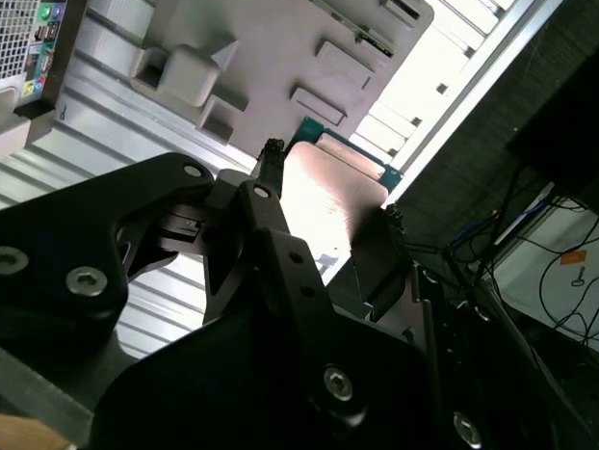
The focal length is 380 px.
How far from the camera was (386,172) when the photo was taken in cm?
14.3

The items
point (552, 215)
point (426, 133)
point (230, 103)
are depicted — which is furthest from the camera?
point (552, 215)

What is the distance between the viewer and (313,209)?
0.15 m

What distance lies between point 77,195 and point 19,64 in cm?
31.7

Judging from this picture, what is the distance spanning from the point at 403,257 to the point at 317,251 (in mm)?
42

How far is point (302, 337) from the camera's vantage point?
66 millimetres

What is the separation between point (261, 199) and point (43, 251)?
0.05 meters

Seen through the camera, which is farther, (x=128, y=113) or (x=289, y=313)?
(x=128, y=113)

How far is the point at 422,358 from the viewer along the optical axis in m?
0.08

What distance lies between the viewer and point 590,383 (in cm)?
170.6

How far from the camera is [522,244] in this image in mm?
1323

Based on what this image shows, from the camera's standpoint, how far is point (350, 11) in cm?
33.9

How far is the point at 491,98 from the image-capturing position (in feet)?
3.98

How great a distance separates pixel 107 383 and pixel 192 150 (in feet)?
1.24

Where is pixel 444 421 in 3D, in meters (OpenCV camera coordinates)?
(0.025, 0.034, 0.066)

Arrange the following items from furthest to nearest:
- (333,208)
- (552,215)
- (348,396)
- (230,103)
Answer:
1. (552,215)
2. (230,103)
3. (333,208)
4. (348,396)

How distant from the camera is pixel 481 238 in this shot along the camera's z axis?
1394 millimetres

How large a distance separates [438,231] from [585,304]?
647mm

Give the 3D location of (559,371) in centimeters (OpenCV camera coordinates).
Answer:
(116.8, 65.6, 170.2)

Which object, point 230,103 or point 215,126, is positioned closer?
point 230,103

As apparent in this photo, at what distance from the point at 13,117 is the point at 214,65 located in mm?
214

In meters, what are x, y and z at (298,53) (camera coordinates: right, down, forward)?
(-0.001, -0.161, 0.358)

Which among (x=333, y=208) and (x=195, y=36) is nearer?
(x=333, y=208)
